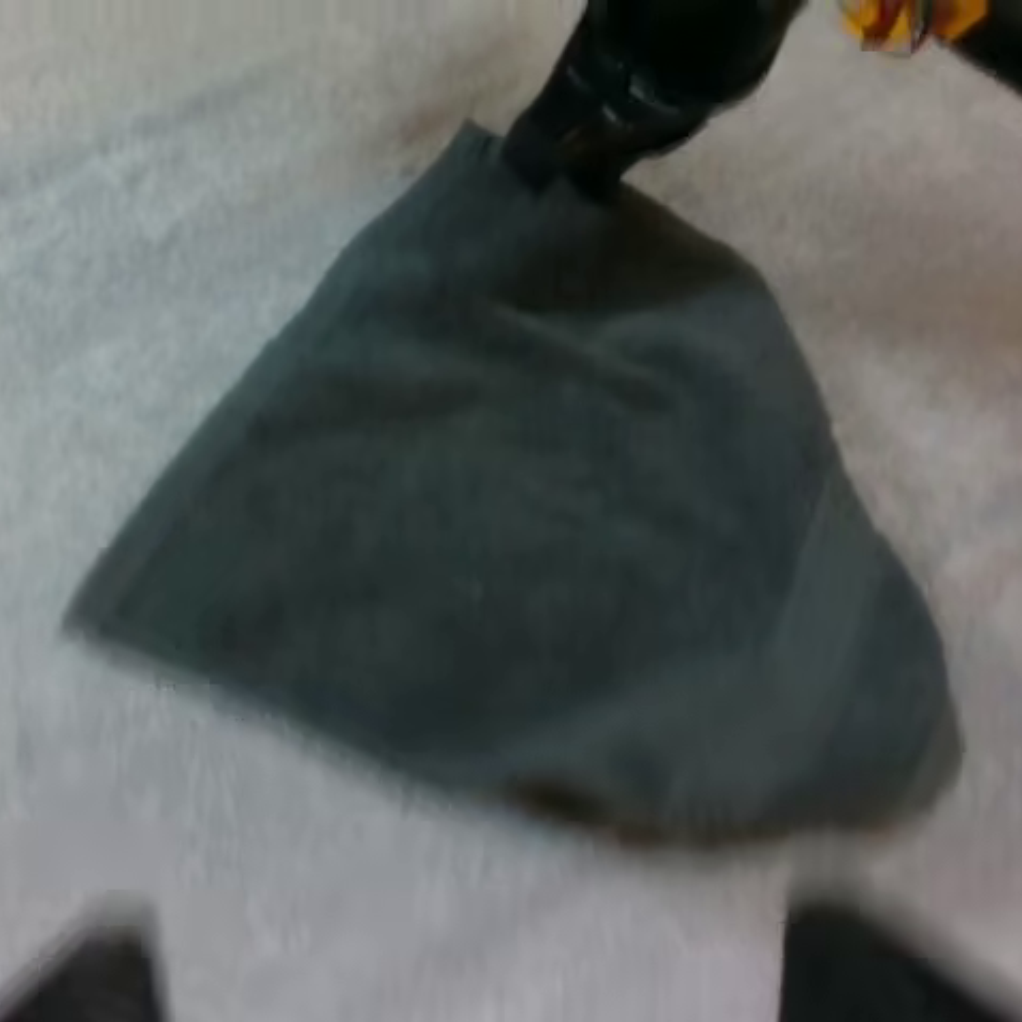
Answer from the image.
[request] Before the grasp: does the flat towel near (529, 556) fit within a 0.1m grip aperture? Write 1 for yes and 0 for no.
[reply] 0
